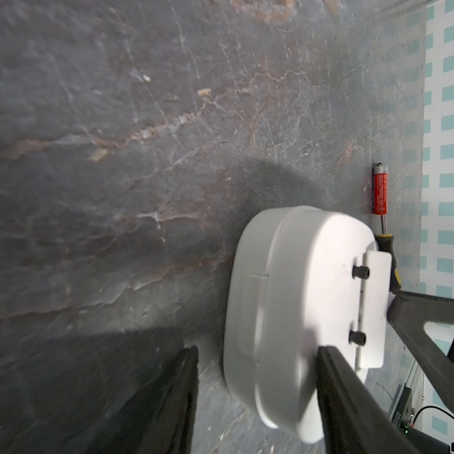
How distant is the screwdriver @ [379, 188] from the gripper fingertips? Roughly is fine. Something like 23 cm.
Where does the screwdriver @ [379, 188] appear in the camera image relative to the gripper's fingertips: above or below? In the camera image, the screwdriver @ [379, 188] is above the gripper's fingertips.
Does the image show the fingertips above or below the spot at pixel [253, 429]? The fingertips appear above the spot at pixel [253, 429] in the image.
